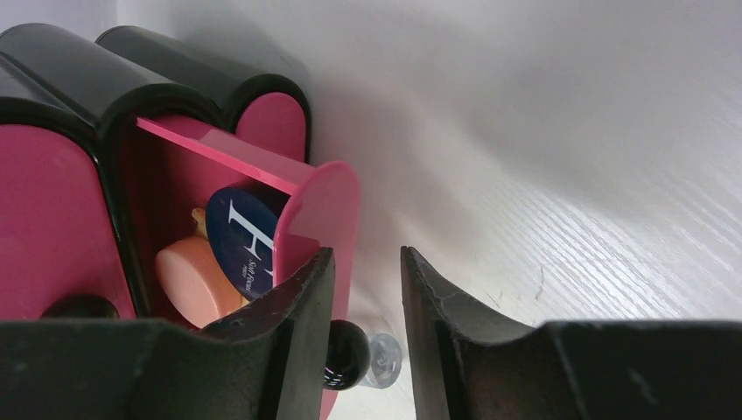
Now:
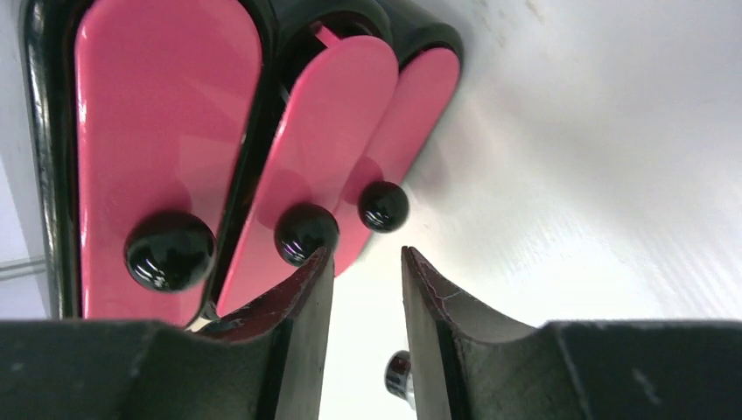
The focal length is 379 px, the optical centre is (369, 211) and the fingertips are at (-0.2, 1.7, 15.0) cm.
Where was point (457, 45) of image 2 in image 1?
[285, 86]
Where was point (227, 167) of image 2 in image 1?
[108, 246]
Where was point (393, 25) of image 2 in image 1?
[209, 93]
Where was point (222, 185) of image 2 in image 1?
[112, 260]
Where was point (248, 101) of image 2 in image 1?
[96, 197]
